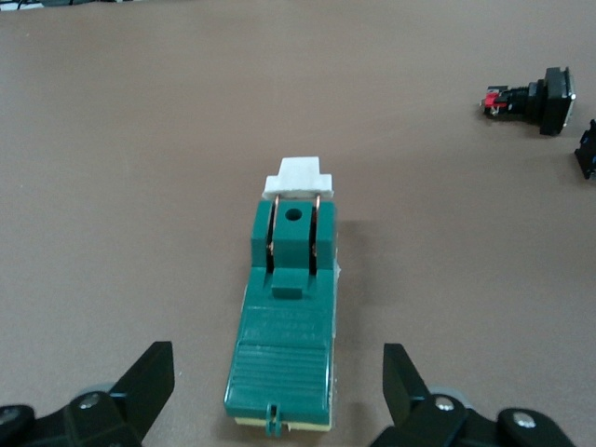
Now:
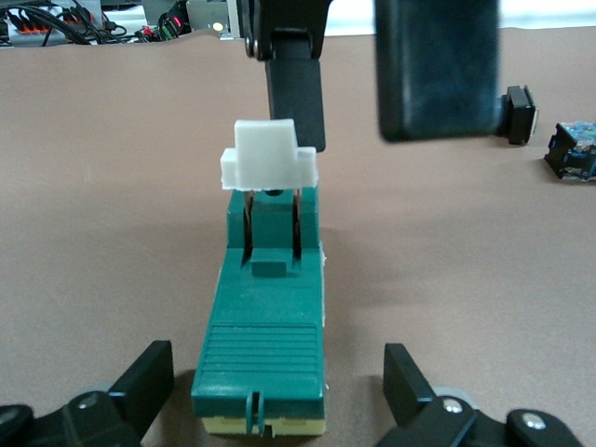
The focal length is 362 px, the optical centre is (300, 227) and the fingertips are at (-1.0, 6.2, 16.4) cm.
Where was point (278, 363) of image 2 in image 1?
[292, 380]
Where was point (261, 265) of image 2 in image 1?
[280, 290]
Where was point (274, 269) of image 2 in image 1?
[291, 293]
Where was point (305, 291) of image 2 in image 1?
[318, 313]
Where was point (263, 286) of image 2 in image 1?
[281, 307]
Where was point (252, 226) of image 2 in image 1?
[274, 250]
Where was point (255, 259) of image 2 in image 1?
[276, 283]
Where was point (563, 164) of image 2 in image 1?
[592, 165]
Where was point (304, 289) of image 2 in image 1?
[316, 311]
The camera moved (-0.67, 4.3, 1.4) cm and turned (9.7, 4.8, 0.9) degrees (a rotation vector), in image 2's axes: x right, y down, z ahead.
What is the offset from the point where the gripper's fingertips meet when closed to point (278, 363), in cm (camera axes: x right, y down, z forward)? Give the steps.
Match in image 1: (292, 380)
Lens distortion: small
With the camera's turn undone = (292, 380) rotated by (-9.7, -4.8, -0.9) degrees = (262, 460)
Parallax in y = 460 - 363 = 97 px
Pixels from centre = 460 - 227 = 233 px
Depth = (focal length · move down - pixels from centre · move ahead) / parallax = (362 · 4.3 - 233 · 1.4) / 97 = (1556.6 - 326.2) / 97 = 1230.4 / 97 = 12.7 cm
Right of the camera = (x - centre x) · depth / focal length = (278 - 300) · 12.7 / 362 = -0.8 cm
Down from the camera = (y - centre y) · depth / focal length = (363 - 227) · 12.7 / 362 = 4.8 cm
Offset = (right, down, depth) - fingertips = (-0.8, 4.8, 12.7) - (-1.0, 6.2, 16.4) = (0.2, -1.4, -3.7) cm
If I closed now, would that point be between the fingertips? maybe
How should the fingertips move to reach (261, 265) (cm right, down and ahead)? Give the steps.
Match in image 1: (280, 290)
Lens distortion: small
With the camera's turn undone = (280, 290) rotated by (-9.7, -4.8, -0.9) degrees = (249, 357)
Parallax in y = 357 - 265 = 92 px
Pixels from centre = 357 - 227 = 130 px
Depth = (focal length · move down - pixels from centre · move ahead) / parallax = (362 · 4.3 - 130 · 1.4) / 92 = (1556.6 - 182) / 92 = 1374.6 / 92 = 14.9 cm
Right of the camera = (x - centre x) · depth / focal length = (261 - 300) · 14.9 / 362 = -1.6 cm
Down from the camera = (y - centre y) · depth / focal length = (265 - 227) · 14.9 / 362 = 1.6 cm
Offset = (right, down, depth) - fingertips = (-1.6, 1.6, 14.9) - (-1.0, 6.2, 16.4) = (-0.6, -4.6, -1.5) cm
If I closed now, would that point be between the fingertips? no
